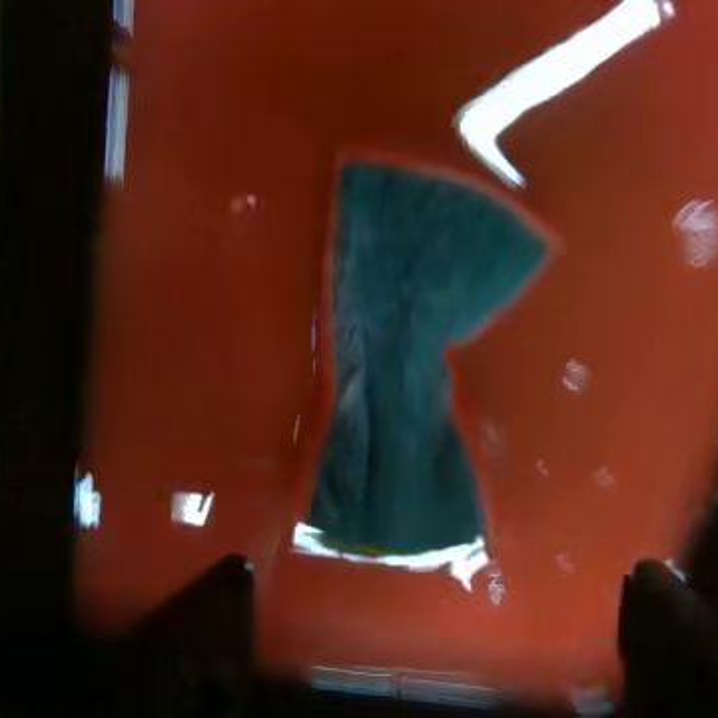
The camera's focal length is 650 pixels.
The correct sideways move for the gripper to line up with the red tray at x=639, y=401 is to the right.
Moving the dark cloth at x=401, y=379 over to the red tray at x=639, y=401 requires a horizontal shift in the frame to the right.
